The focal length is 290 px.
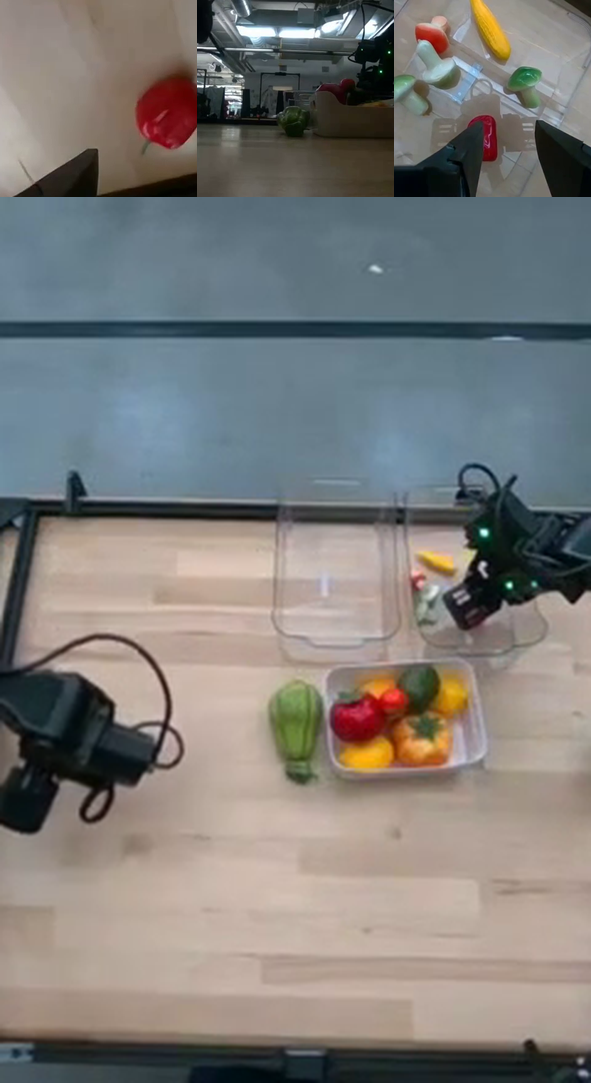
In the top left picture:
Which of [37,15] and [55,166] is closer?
[37,15]

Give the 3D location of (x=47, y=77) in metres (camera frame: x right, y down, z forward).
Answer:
(-0.026, -0.010, 0.150)

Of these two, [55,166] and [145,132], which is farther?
[55,166]

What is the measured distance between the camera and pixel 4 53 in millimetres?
143

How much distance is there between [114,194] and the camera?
0.200 m

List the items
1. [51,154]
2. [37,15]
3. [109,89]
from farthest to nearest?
[51,154] → [109,89] → [37,15]

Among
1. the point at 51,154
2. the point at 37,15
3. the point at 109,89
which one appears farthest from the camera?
the point at 51,154

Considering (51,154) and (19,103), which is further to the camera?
(51,154)

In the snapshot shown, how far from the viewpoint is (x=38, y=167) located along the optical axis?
0.191 meters

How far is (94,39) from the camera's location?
5.41 inches

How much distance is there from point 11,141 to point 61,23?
84 mm

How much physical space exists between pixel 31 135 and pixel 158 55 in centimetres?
8.9

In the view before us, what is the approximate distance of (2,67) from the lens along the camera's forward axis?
0.147 m

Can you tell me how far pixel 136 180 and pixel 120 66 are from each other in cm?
9.1

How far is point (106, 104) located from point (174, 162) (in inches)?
2.62

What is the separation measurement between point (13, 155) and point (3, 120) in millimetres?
29

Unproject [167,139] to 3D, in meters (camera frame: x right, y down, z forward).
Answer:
(0.035, 0.020, 0.139)

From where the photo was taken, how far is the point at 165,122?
0.446 feet

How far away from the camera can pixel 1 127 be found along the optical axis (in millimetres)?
172

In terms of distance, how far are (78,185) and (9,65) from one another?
88 mm

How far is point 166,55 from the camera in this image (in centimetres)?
14.1

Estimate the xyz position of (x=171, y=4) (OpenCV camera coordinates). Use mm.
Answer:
(33, -42, 126)

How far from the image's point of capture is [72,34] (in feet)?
0.445
